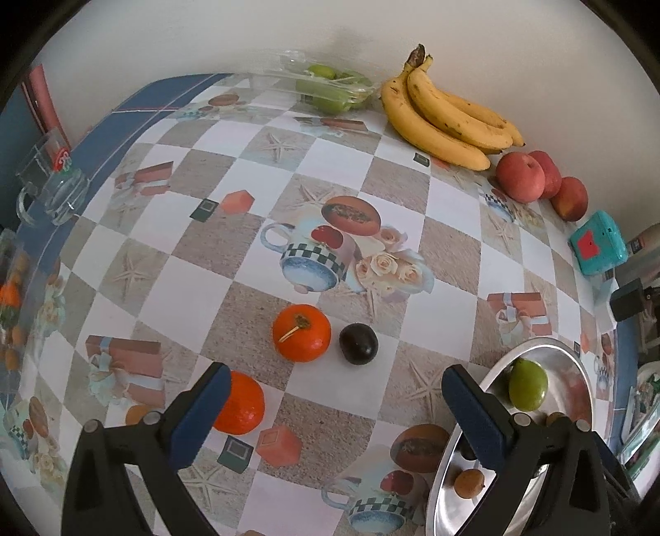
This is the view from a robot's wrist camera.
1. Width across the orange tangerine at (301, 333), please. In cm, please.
3.7
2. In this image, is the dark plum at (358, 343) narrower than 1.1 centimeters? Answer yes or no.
No.
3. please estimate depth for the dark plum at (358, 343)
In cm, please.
15.7
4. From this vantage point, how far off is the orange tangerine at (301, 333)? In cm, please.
14.6
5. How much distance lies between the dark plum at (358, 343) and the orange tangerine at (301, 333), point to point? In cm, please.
3.7
